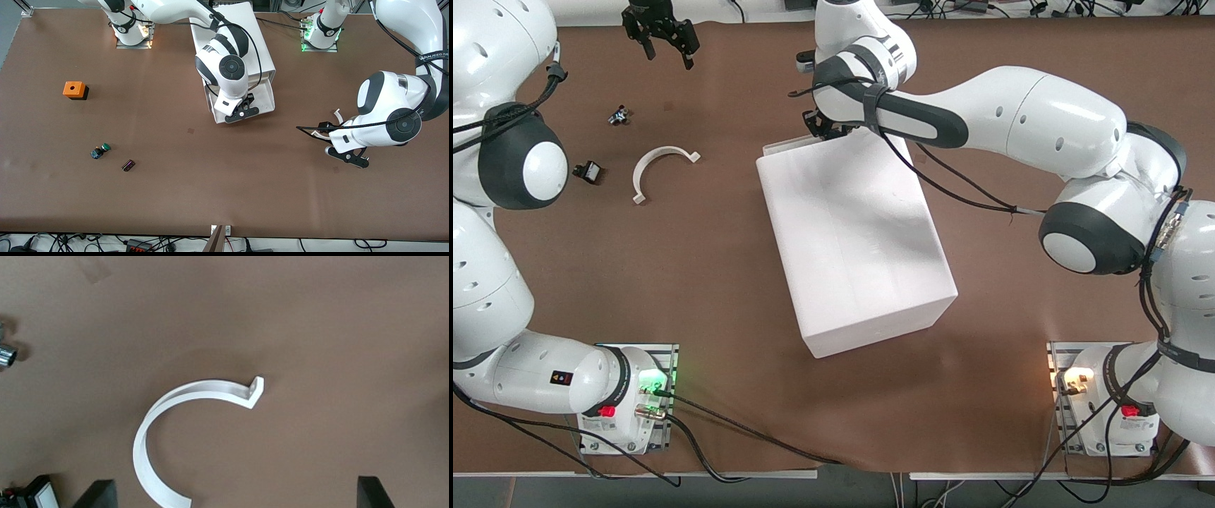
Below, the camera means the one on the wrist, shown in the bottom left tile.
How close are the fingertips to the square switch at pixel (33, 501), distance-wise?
I'd put it at 36.3 cm.

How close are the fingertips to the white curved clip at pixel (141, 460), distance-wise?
I'd put it at 30.2 cm.

